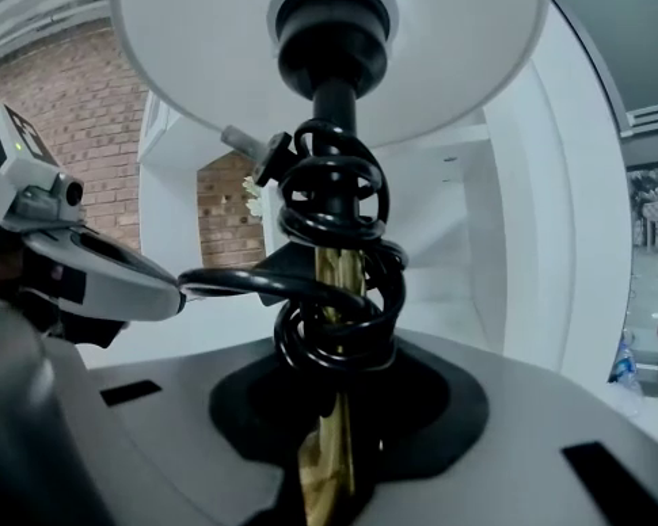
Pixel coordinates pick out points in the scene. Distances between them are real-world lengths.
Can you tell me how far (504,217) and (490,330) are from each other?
0.480ft

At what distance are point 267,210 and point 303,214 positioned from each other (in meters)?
0.20

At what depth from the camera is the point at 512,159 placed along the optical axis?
11.7cm

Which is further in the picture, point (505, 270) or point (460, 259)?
point (460, 259)

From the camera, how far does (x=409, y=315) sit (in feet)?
1.13

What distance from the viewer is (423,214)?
46.0 centimetres

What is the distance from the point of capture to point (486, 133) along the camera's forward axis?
0.405ft

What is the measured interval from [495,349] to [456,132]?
229 mm

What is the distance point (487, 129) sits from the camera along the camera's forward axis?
122 mm

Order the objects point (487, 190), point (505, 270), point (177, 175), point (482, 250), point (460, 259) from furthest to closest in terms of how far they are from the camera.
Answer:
point (177, 175), point (460, 259), point (482, 250), point (487, 190), point (505, 270)

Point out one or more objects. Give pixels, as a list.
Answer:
- black cord (312, 289)
- brass stem (326, 469)

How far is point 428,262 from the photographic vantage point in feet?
1.57

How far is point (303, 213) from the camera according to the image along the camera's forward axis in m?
0.07

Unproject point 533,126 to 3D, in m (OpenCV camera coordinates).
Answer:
(0.308, -0.197, 0.175)

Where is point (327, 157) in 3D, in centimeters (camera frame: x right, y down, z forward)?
(-0.1, -3.8, 6.8)

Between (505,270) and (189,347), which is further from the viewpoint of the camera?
(189,347)

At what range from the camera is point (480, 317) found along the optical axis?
0.26 meters

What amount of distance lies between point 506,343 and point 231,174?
112.0cm
